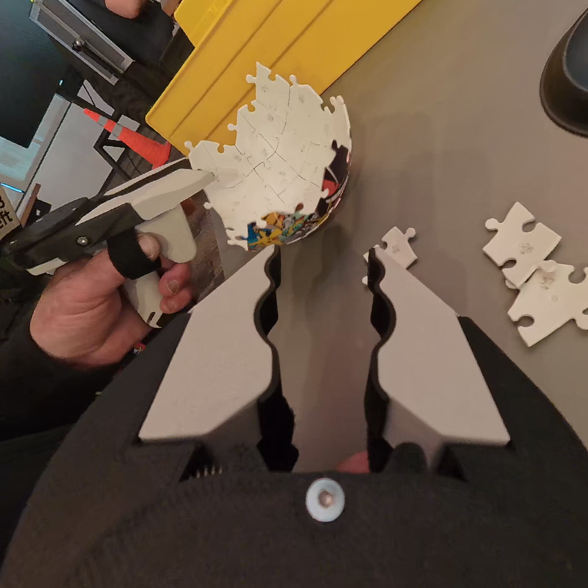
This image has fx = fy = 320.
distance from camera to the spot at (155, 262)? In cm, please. About 24.6 cm
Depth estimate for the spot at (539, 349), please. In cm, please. About 11.9 cm
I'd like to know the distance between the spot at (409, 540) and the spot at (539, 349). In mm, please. About 110 mm
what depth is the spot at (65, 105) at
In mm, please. About 3866 mm
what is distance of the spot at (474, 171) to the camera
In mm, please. About 159 mm
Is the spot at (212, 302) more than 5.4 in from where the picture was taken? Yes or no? No
